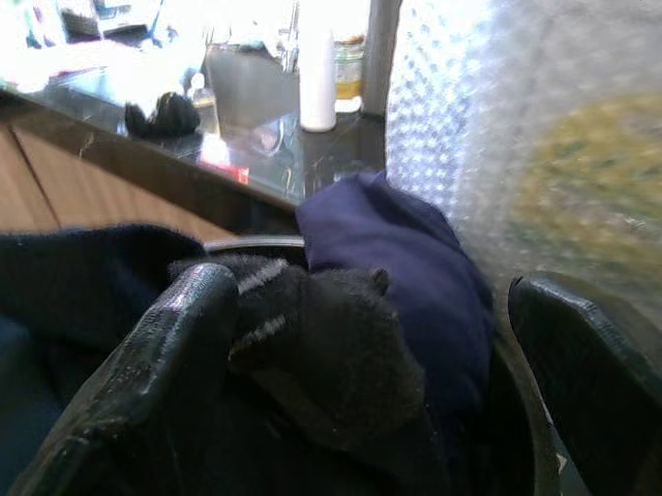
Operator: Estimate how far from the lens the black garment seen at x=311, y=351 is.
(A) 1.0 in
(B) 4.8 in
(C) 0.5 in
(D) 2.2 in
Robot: (B) 4.8 in
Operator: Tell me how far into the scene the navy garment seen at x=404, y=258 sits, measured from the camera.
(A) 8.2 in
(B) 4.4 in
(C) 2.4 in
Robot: (A) 8.2 in
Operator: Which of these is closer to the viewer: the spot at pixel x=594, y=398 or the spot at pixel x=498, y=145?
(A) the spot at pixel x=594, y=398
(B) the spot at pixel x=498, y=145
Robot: (A) the spot at pixel x=594, y=398
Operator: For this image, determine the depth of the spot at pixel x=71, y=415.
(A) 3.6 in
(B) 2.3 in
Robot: (B) 2.3 in
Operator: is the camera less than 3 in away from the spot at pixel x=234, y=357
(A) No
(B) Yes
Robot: (A) No
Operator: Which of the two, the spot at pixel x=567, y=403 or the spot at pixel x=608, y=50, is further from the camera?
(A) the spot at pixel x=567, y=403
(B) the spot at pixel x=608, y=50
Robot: (B) the spot at pixel x=608, y=50
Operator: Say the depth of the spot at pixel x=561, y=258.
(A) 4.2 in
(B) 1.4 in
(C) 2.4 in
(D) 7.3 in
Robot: (D) 7.3 in
